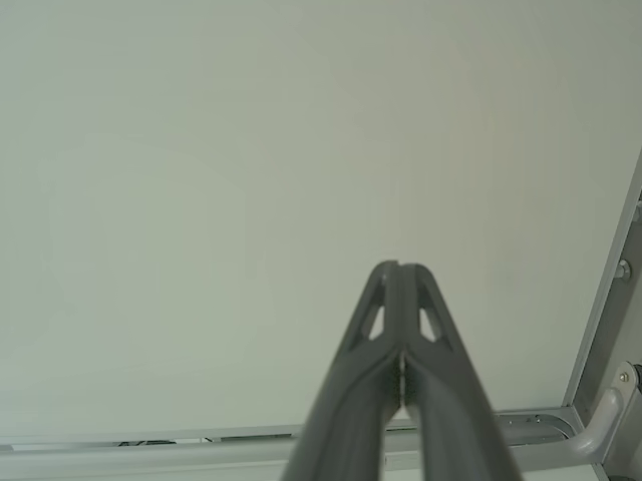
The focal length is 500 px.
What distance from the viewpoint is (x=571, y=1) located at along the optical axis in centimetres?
54.6

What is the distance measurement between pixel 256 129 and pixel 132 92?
151 mm

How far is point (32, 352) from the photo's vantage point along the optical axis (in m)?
0.833

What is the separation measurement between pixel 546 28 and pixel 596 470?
2.300 ft

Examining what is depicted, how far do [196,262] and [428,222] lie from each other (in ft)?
1.131

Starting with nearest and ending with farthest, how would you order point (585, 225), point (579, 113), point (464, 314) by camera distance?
point (579, 113)
point (585, 225)
point (464, 314)

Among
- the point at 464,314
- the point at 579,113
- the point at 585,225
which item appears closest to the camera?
the point at 579,113

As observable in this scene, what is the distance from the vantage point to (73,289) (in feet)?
2.517

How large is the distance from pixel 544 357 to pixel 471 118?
1.553 feet

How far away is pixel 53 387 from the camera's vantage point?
876mm

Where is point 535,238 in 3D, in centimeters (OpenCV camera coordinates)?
(32.7, -0.2, 71.5)

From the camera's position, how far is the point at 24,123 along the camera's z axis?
25.33 inches

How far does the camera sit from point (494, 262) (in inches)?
29.10

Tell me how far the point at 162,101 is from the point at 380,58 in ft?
0.901

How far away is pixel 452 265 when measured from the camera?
29.35 inches

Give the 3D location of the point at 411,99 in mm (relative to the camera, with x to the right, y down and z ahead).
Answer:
(117, -180, 618)

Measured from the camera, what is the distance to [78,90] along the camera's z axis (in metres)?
0.624

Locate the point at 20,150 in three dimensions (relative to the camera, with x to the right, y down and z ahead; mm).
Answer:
(-375, -113, 659)

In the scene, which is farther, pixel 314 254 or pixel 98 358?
pixel 98 358

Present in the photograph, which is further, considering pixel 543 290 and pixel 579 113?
pixel 543 290

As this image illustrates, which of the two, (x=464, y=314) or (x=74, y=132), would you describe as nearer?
(x=74, y=132)

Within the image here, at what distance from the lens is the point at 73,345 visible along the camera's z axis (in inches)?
32.59

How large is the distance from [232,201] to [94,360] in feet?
1.239
